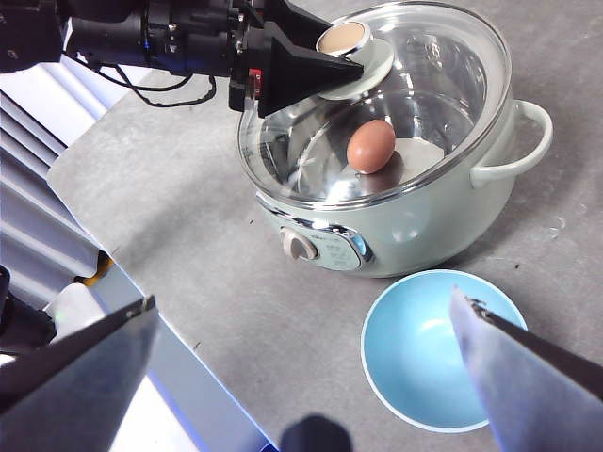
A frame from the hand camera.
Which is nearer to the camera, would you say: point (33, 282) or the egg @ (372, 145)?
the egg @ (372, 145)
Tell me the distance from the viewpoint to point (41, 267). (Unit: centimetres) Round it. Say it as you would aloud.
one hundred fifty-one centimetres
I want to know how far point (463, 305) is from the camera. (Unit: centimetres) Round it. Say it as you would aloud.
twelve centimetres
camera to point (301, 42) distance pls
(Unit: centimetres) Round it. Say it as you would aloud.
thirty-eight centimetres
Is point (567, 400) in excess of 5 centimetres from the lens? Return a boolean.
true
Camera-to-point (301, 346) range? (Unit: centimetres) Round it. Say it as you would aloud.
forty-two centimetres
